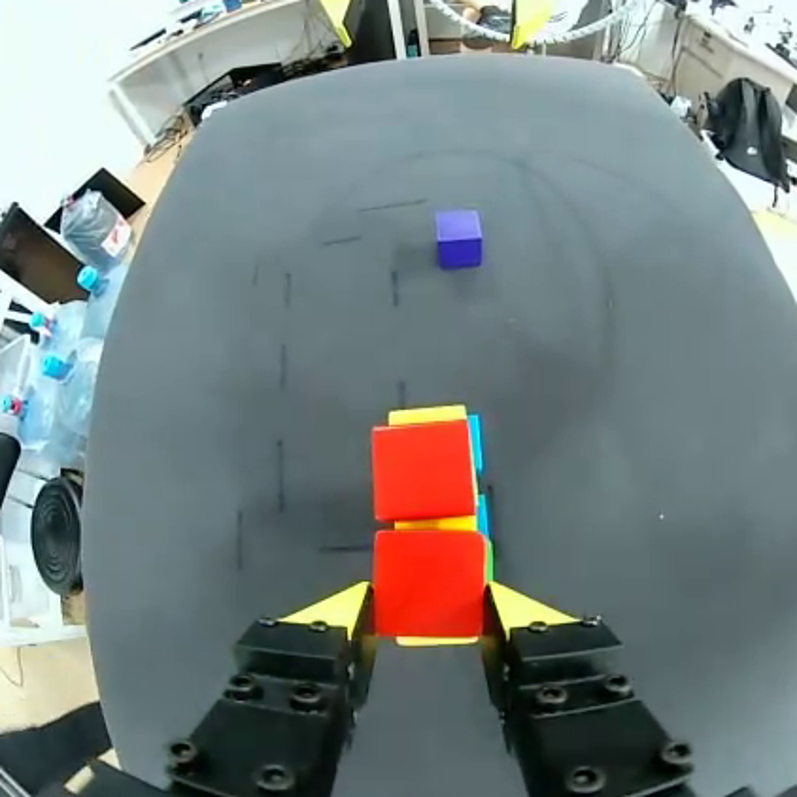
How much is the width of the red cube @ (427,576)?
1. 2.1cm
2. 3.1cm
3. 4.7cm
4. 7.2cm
2. 3.1cm
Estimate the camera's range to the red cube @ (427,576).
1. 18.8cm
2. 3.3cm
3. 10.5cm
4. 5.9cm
3. 10.5cm
